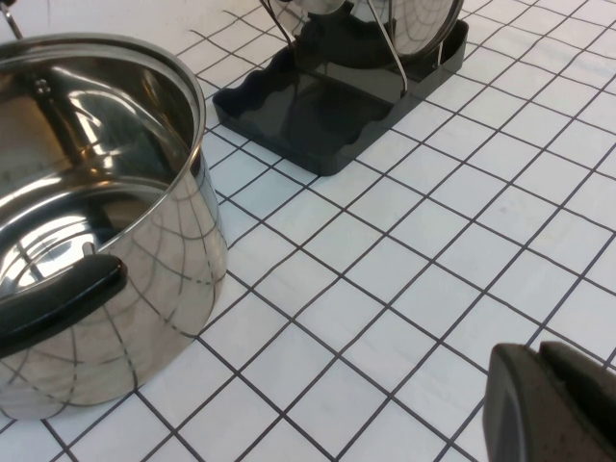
**Question:** What depth would a depth sensor at the camera report for the rack seen at (x=318, y=107), in millimeters? Answer in JSON.
**Answer:** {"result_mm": 534}

**Question:** If you stretched a string from the rack seen at (x=318, y=107) straight to point (x=328, y=35), how long would it be, in millimeters? Answer in JSON.
**Answer:** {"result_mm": 63}

**Question:** Compute the depth of point (x=344, y=375) in camera coordinates. Use millimeters. Answer in JSON.
**Answer:** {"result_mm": 350}

**Question:** What's the z-distance of point (x=492, y=89) from the camera, in millimeters? Answer in JSON.
**Answer:** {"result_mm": 521}

**Question:** Need depth of point (x=166, y=82) from the camera. Use millimeters. Answer in JSON.
**Answer:** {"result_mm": 375}

